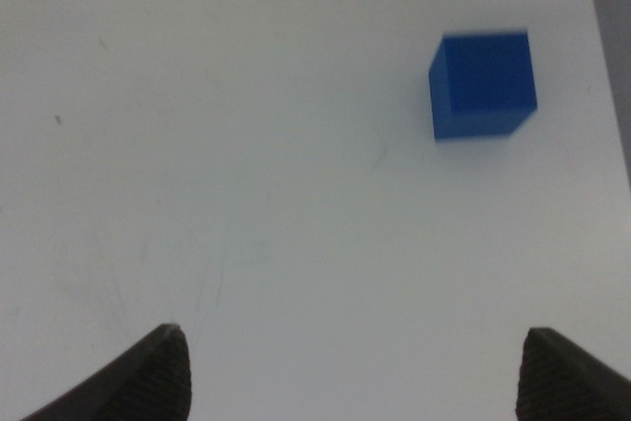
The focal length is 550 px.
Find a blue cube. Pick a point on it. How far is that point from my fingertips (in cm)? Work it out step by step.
Where the fingertips would meet: at (357, 362), depth ≈ 11.9 cm
Blue cube: at (480, 73), depth ≈ 31.0 cm
Ahead = object depth - fingertip depth = 31.0 - 11.9 = 19.1 cm
Right of the fingertips ≈ 8.0 cm
Down from the fingertips ≈ -11.2 cm
Straight-line distance = √(ahead² + right² + down²) = √(19.1² + 8.0² + (-11.2)²) = 23.5 cm
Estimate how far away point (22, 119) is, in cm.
36.2
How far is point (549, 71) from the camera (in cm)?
36.8
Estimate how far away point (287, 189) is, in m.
0.352
